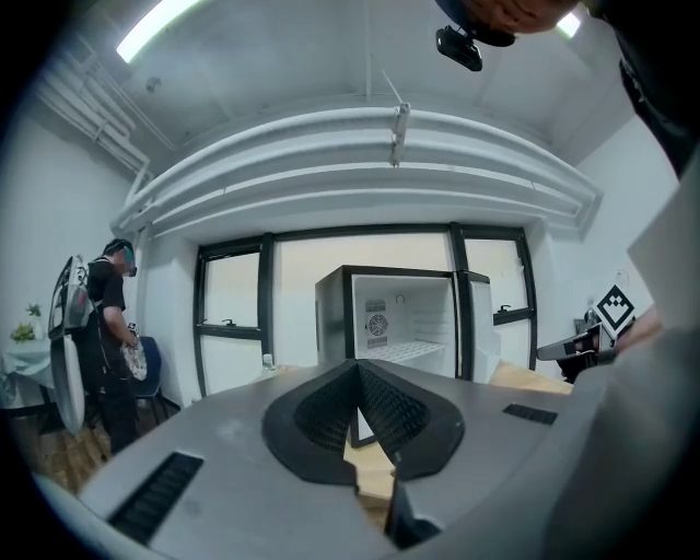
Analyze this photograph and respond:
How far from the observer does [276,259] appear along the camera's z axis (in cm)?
138.7

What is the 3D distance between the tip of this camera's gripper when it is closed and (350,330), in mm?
246

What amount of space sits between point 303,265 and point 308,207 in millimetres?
482

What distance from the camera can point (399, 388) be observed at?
0.070 m

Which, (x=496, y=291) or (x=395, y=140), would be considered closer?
(x=395, y=140)

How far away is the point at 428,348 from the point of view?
0.507m

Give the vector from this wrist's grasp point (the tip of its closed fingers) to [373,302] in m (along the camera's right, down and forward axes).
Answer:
(0.076, 0.031, 0.510)

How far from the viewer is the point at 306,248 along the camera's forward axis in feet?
4.540

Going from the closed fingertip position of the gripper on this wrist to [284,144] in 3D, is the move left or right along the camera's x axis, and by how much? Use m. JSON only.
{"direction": "left", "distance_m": 0.390}

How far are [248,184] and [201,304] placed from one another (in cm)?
129.8

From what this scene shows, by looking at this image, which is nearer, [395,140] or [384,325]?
[384,325]

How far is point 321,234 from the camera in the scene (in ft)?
4.472

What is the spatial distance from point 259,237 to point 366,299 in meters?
1.262

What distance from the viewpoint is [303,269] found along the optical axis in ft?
4.453

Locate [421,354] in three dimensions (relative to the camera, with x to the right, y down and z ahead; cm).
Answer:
(21.8, 23.2, 46.5)

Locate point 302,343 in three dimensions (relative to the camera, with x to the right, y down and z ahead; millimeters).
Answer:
(-397, 519, 1263)

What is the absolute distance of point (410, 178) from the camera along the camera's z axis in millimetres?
1056

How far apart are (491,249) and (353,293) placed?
63.55 inches

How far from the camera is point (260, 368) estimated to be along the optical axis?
1.224 metres

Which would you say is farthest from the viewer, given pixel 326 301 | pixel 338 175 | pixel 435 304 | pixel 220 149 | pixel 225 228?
pixel 225 228

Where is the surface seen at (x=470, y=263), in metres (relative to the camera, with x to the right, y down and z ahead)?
(1.049, -0.151, 1.266)

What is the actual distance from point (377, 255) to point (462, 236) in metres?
0.766

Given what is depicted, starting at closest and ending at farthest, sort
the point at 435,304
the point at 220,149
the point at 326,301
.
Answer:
the point at 326,301
the point at 435,304
the point at 220,149

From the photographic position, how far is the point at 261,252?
1337mm

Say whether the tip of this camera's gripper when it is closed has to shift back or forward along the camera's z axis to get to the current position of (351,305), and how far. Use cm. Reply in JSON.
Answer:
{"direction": "forward", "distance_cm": 25.0}

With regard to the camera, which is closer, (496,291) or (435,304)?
(435,304)

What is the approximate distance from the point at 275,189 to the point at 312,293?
87.3cm
